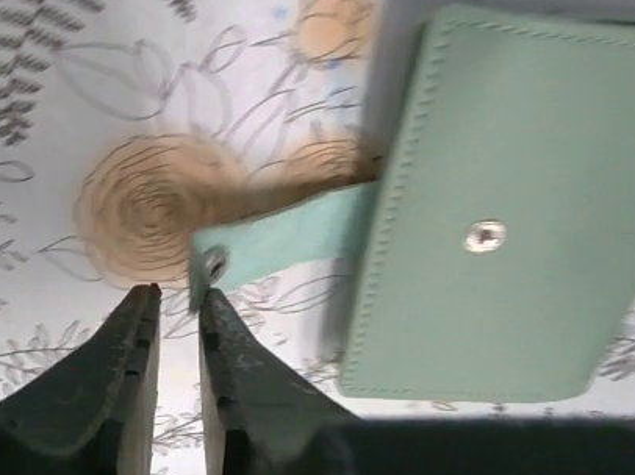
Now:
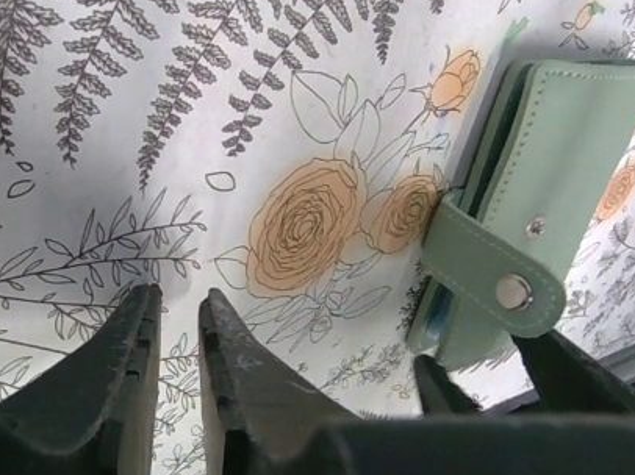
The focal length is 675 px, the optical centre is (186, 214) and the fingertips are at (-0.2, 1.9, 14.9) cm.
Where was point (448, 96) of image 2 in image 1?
[329, 42]
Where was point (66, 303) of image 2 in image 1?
out of view
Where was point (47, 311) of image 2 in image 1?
out of view
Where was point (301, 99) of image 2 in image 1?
[80, 75]
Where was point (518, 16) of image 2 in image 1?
out of view
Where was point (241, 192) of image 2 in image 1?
[44, 181]
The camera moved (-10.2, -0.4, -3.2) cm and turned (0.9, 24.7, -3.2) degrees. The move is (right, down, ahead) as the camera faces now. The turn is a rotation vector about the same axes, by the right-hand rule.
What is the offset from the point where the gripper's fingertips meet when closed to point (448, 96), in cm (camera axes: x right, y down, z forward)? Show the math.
Same point in image 1: (329, 42)
Lens distortion: small
Corrected for the turn = (329, 42) rotated by (-0.9, -24.7, 3.2) degrees = (43, 53)
Shift in x = 43 - 448 = -405 px
Pixels from centre = 43 - 186 = -143 px
Depth = (focal length * move right - pixels from centre * move ahead) / shift = (675 * (-10.2) - (-143) * (-3.2)) / (-405) = (-6885 - 457.6) / (-405) = -7342.6 / (-405) = 18.1 cm
Right of the camera = (x - centre x) * depth / focal length = (448 - 186) * 18.1 / 675 = 7.0 cm
Down from the camera = (y - centre y) * depth / focal length = (96 - 214) * 18.1 / 675 = -3.2 cm
From the fingertips = (right, down, depth) - fingertips = (7.0, -3.2, 18.1) - (-0.2, 1.9, 14.9) = (7.2, -5.1, 3.2) cm
Between the fingers? no
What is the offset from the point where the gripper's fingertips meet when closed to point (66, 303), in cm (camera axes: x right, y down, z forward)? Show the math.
Same point in image 1: out of view, so can't triangulate
Depth ≈ 13.9 cm
Right of the camera = (x - centre x) * depth / focal length = (66 - 186) * 13.9 / 675 = -2.5 cm
Down from the camera = (y - centre y) * depth / focal length = (303 - 214) * 13.9 / 675 = 1.8 cm
From the fingertips = (right, down, depth) - fingertips = (-2.5, 1.8, 13.9) - (-0.2, 1.9, 14.9) = (-2.3, -0.1, -1.0) cm
Between the fingers? maybe
